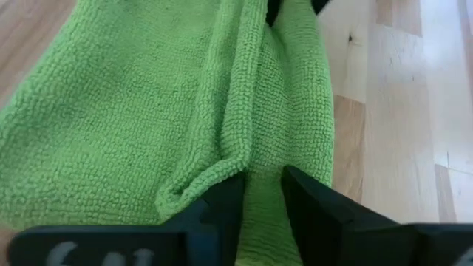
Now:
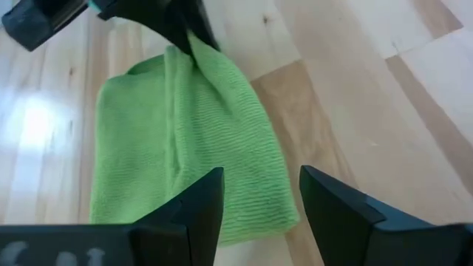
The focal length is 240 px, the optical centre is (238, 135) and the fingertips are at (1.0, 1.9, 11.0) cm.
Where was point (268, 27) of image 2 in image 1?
[350, 47]
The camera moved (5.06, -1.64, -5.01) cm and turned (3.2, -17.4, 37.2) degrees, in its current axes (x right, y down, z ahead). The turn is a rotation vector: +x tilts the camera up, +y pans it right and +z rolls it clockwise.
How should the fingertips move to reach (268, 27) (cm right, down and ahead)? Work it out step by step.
Same point in image 1: (350, 47)
Lens distortion: small
With the camera's turn undone = (350, 47) rotated by (-3.2, 17.4, -37.2) degrees = (355, -32)
Disparity in x = 355 − 268 = 87 px
Pixels from centre = 355 − 238 = 117 px
Depth = (focal length × move right − pixels from centre × move ahead) ÷ disparity = (240 × 5.06 − 117 × (-5.01)) ÷ 87 = (1214.4 − (-586.17)) ÷ 87 = 1800.57 ÷ 87 = 20.7 cm
Right of the camera = (x − centre x) × depth ÷ focal length = (268 − 238) × 20.7 ÷ 240 = 2.6 cm
Down from the camera = (y − centre y) × depth ÷ focal length = (27 − 135) × 20.7 ÷ 240 = -9.3 cm
From the fingertips = (right, down, depth) − fingertips = (2.6, -9.3, 20.7) − (1.0, 1.9, 11.0) = (1.6, -11.2, 9.7) cm
Between the fingers? no
